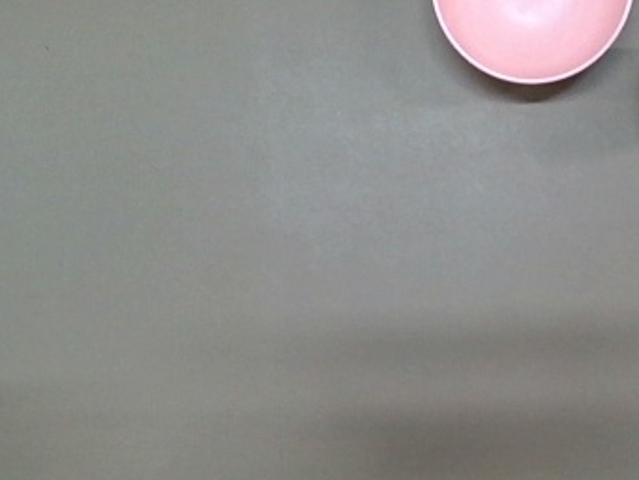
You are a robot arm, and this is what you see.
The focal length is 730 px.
Query: How far apart are point (315, 237) and point (201, 443) in real space, point to point?
A. 18.6 cm
B. 10.3 cm
Result: A
Query: Estimate the camera's range to point (118, 434).
A. 59.2 cm
B. 129.1 cm
C. 27.2 cm
Result: A
Query: What is the distance between the camera and point (227, 445)?
A. 15.1 cm
B. 57.6 cm
C. 29.5 cm
Result: B
Query: What distance separates point (118, 434) from point (227, 445)?
A. 16.3 cm
B. 8.7 cm
Result: B
Query: Is point (163, 167) out past 33 cm from the camera?
A. No
B. Yes
Result: B
